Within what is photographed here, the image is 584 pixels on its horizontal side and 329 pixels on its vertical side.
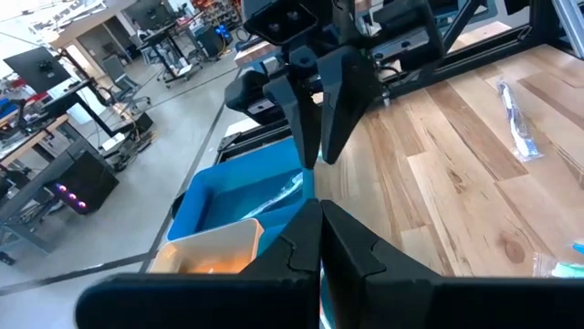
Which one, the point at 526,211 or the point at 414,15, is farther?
the point at 526,211

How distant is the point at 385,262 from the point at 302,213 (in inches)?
1.37

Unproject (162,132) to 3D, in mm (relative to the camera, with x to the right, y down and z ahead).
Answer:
(-1800, -479, 4048)

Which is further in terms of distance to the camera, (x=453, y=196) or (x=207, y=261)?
(x=207, y=261)

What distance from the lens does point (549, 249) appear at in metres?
0.302

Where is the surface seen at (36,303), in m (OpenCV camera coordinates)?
(-1.968, 1.045, 2.231)

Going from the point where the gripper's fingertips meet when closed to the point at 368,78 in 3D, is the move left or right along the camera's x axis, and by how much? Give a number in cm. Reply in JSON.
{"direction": "right", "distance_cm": 4.7}

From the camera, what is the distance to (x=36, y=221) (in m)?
3.054

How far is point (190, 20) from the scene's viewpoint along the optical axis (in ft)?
17.575

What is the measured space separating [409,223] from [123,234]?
265.8 centimetres

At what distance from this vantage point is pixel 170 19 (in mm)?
5201

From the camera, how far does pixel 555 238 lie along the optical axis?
0.307m

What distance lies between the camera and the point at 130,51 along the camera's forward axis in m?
5.491

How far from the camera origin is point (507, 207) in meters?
0.354

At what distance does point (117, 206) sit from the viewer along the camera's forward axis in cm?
292.2

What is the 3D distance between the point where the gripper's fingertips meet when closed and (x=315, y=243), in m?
0.038

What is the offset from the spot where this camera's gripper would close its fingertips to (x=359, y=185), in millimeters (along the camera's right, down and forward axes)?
(99, 11, 384)

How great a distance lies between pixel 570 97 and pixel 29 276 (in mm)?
3671

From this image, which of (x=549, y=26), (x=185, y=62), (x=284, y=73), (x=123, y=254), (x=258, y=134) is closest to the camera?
(x=284, y=73)

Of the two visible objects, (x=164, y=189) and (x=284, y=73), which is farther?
(x=164, y=189)

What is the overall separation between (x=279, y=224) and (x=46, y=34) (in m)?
5.750

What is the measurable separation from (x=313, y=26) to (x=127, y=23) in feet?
20.387

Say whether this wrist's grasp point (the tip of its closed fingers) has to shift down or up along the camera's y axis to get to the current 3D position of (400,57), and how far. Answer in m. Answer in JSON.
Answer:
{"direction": "up", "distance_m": 0.102}

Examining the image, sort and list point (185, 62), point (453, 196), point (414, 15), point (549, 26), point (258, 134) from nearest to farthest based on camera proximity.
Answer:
point (414, 15), point (453, 196), point (549, 26), point (258, 134), point (185, 62)

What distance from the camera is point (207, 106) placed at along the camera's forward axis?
4.092 m

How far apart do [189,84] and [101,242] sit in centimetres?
339.9

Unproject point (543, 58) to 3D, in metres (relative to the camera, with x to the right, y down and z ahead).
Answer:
(0.459, -0.198, 0.536)
